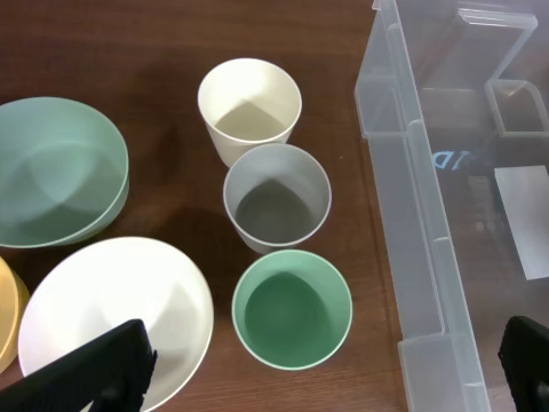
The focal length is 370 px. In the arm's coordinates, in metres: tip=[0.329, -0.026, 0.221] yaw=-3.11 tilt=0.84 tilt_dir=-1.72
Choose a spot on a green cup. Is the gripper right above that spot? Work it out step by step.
Green cup: pixel (292, 299)
Going straight down, the gripper lands at: (274, 345)
Offset right in the image ≈ 0.013 m
Offset up in the image ≈ 0.038 m
Image right, in the arm's axes = (cos(yaw), sin(yaw)) = (cos(-3.11), sin(-3.11)) = (-1.000, -0.032)
Image up, in the arm's axes = (-sin(yaw), cos(yaw)) = (0.032, -1.000)
Move = offset right · image right + offset up · image up = 0.013 · (-1.000, -0.032) + 0.038 · (0.032, -1.000) = (-0.012, -0.038) m
Goal = tip + move = (0.329, -0.026) + (-0.012, -0.038) = (0.317, -0.064) m
Distance to move = √((-0.012)² + (-0.038)²) = 0.040 m
Lined up (within 0.02 m)? 0.040 ≥ 0.02, so no
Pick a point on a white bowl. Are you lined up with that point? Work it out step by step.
White bowl: pixel (127, 279)
Going straight down, the gripper lands at: (274, 345)
Offset right in the image ≈ -0.118 m
Offset up in the image ≈ 0.046 m
Image right, in the arm's axes = (cos(yaw), sin(yaw)) = (cos(-3.11), sin(-3.11)) = (-1.000, -0.032)
Image up, in the arm's axes = (-sin(yaw), cos(yaw)) = (0.032, -1.000)
Move = offset right · image right + offset up · image up = -0.118 · (-1.000, -0.032) + 0.046 · (0.032, -1.000) = (0.119, -0.042) m
Goal = tip + move = (0.329, -0.026) + (0.119, -0.042) = (0.448, -0.068) m
Distance to move = √(0.119² + (-0.042)²) = 0.126 m
Lined up (within 0.02 m)? 0.126 ≥ 0.02, so no
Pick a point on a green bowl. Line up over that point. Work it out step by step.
Green bowl: pixel (46, 155)
Going straight down, the gripper lands at: (274, 345)
Offset right in the image ≈ -0.203 m
Offset up in the image ≈ 0.148 m
Image right, in the arm's axes = (cos(yaw), sin(yaw)) = (cos(-3.11), sin(-3.11)) = (-1.000, -0.032)
Image up, in the arm's axes = (-sin(yaw), cos(yaw)) = (0.032, -1.000)
Move = offset right · image right + offset up · image up = -0.203 · (-1.000, -0.032) + 0.148 · (0.032, -1.000) = (0.208, -0.142) m
Goal = tip + move = (0.329, -0.026) + (0.208, -0.142) = (0.537, -0.168) m
Distance to move = √(0.208² + (-0.142)²) = 0.252 m
Lined up before moving (within 0.02 m)? 0.252 ≥ 0.02, so no
